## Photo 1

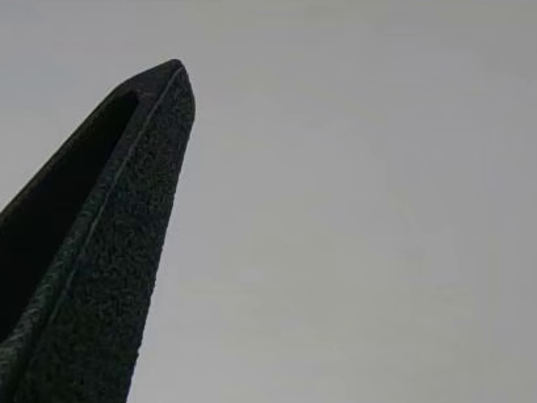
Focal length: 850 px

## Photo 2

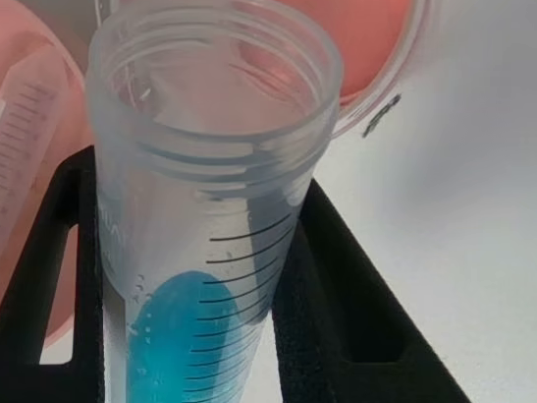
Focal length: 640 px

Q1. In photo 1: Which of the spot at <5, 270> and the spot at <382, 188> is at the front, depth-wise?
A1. the spot at <5, 270>

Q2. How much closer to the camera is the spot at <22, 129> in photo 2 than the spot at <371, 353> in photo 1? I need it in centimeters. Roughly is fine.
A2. 5 centimetres

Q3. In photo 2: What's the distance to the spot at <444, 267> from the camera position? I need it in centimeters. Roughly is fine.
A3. about 27 centimetres

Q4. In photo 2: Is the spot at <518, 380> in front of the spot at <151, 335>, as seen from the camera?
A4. no

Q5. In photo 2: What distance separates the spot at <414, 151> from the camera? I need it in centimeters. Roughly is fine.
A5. about 26 centimetres

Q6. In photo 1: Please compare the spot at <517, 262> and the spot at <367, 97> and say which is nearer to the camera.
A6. the spot at <517, 262>

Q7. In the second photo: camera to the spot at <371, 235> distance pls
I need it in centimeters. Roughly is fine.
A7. about 27 centimetres

